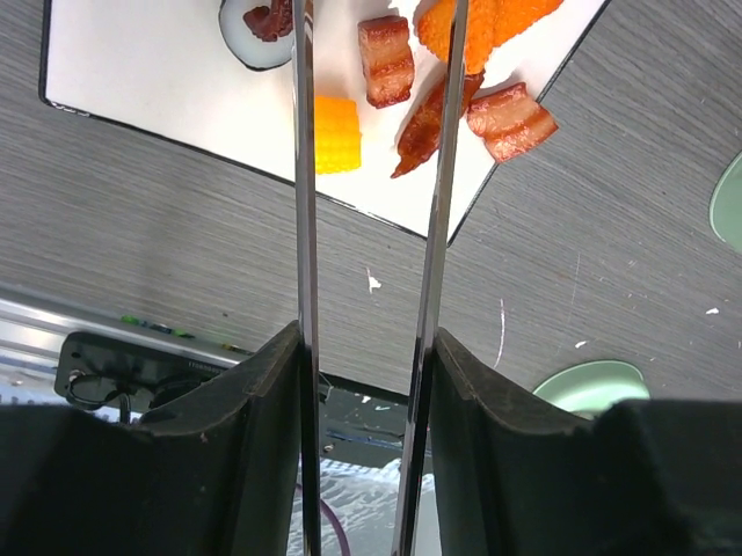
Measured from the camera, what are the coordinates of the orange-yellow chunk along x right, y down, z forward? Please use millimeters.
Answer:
(-15, -65, 201)
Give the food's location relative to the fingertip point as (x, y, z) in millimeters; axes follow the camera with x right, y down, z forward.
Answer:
(8, -112, 46)
